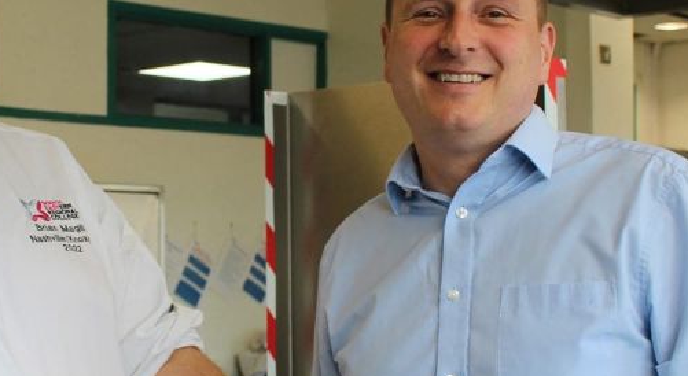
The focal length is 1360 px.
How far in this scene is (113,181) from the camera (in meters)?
6.72

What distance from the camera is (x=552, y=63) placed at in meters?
2.57

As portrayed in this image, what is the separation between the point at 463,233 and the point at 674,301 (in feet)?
0.84

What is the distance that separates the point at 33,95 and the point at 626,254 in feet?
17.1

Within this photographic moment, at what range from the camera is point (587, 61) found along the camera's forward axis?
593 cm

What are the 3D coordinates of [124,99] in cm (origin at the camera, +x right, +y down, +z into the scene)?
(-114, -46, 699)

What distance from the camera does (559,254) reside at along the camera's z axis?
60.8 inches

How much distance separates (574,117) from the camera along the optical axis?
237 inches

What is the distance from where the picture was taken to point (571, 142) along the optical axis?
1.66 metres

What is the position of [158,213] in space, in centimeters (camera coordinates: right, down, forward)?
(-94, 13, 687)

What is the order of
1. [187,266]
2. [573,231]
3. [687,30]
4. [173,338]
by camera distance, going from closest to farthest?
[573,231] < [173,338] < [187,266] < [687,30]

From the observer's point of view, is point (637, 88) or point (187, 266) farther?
point (637, 88)

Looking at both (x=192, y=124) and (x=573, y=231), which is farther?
(x=192, y=124)

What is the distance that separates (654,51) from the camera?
31.4 ft

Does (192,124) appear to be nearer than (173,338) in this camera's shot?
No

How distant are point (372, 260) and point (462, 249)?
0.53 feet

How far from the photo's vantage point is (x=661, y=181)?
154cm

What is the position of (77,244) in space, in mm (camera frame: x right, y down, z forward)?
(-360, 76, 1813)

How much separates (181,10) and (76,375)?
18.4 ft

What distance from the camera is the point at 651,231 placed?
59.2 inches

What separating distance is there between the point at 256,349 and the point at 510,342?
5.85m

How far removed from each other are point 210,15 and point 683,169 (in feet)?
19.4

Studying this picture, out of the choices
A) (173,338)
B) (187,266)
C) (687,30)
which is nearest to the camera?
(173,338)
